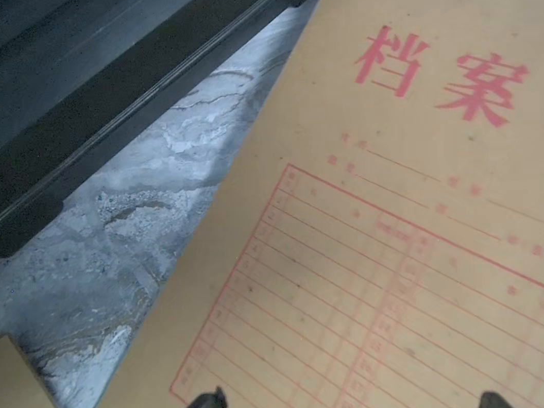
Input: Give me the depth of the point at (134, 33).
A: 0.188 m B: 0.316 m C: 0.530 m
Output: A
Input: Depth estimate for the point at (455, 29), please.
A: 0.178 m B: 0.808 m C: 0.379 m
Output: A
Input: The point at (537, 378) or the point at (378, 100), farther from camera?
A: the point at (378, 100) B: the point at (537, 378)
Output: A
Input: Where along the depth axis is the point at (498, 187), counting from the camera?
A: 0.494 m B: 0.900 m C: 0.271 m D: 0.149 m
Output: D
